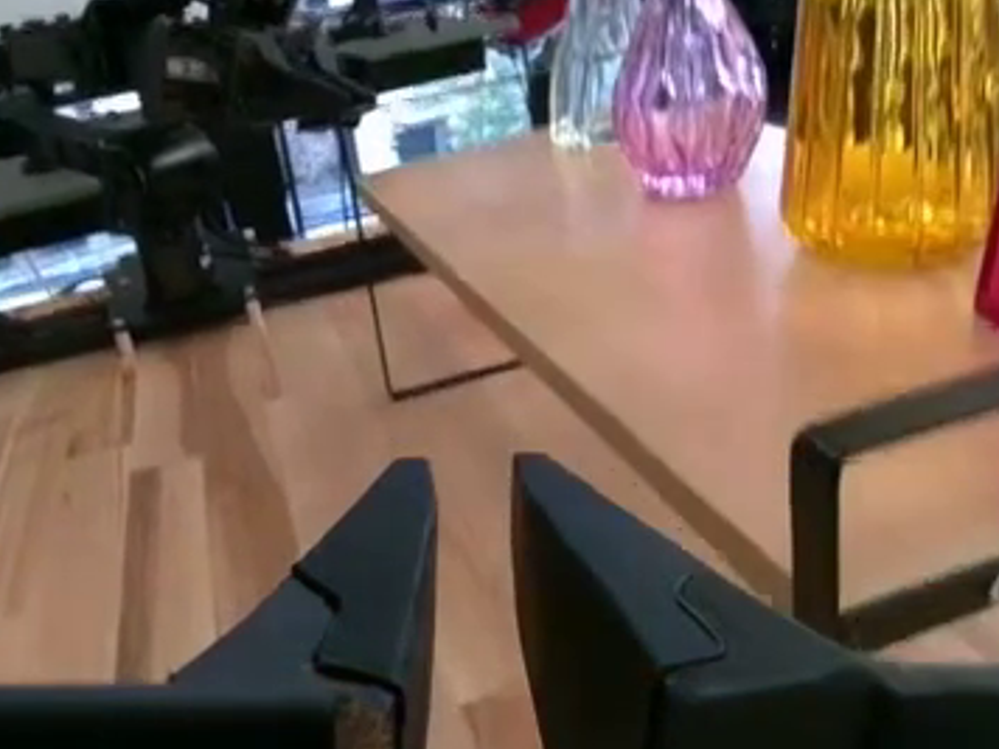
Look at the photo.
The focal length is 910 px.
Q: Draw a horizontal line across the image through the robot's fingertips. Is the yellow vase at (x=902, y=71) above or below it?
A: above
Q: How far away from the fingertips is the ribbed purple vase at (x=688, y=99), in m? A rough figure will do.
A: 0.30m
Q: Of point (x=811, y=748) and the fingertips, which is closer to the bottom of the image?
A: point (x=811, y=748)
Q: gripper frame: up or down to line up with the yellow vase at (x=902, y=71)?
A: up
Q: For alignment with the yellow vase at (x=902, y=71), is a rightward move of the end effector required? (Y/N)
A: Y
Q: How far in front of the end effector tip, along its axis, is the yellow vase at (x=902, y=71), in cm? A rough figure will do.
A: 17cm
